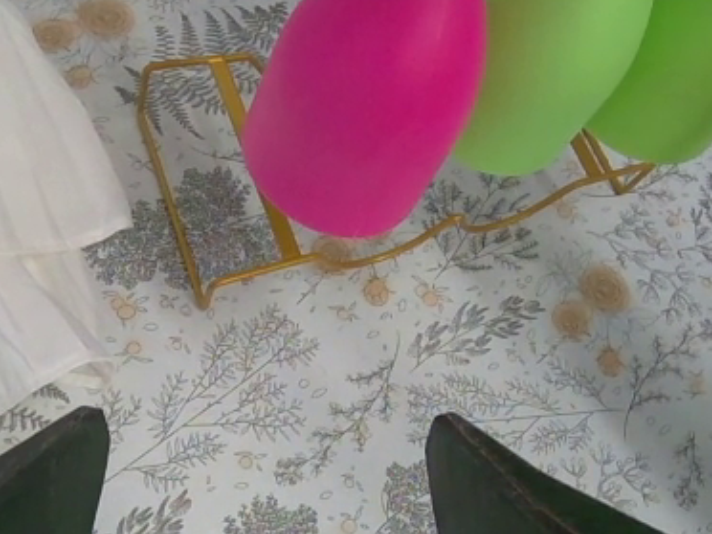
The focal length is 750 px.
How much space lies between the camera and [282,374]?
460 mm

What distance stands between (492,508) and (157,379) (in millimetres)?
361

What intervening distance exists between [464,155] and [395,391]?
0.602 feet

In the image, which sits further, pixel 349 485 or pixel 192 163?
pixel 192 163

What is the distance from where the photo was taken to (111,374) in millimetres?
423

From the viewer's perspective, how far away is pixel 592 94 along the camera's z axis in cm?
31.5

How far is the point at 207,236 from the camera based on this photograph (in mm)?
486

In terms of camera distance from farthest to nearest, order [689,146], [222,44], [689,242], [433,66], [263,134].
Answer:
[689,242]
[222,44]
[689,146]
[263,134]
[433,66]

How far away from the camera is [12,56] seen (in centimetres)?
44.6

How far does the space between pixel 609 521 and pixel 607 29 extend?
0.795 feet

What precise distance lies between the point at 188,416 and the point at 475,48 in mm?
273

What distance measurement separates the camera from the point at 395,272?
0.516 metres

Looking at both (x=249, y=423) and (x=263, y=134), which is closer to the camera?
(x=263, y=134)

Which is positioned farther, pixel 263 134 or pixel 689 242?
pixel 689 242

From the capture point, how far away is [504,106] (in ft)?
1.053

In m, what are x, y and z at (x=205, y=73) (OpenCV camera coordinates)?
(-0.109, -0.138, 0.540)

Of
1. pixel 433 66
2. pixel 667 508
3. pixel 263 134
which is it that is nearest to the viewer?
pixel 433 66

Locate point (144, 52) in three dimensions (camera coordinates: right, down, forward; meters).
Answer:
(-0.152, -0.153, 0.532)

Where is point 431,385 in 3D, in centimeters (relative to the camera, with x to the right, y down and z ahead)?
(4.8, 7.8, 48.7)

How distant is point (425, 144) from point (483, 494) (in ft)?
0.596

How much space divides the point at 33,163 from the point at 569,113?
0.302 m

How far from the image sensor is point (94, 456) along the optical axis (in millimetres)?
134

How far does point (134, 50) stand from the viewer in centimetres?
53.1
